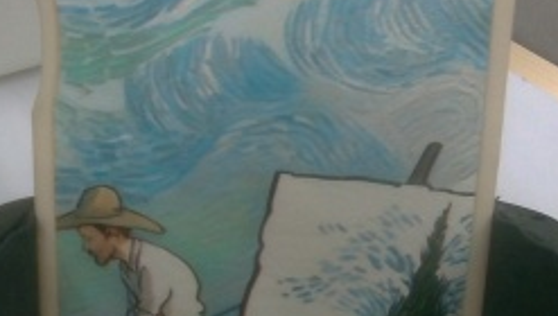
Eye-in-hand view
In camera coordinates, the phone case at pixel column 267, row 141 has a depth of 3.0 inches.
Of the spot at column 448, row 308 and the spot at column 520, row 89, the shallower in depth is the spot at column 448, row 308.
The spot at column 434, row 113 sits 3.2 inches from the camera.
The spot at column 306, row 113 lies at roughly 3.1 inches from the camera.
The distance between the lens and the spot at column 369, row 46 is 3.1 inches.
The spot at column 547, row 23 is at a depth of 84.9 inches.
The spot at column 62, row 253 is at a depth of 2.9 inches.
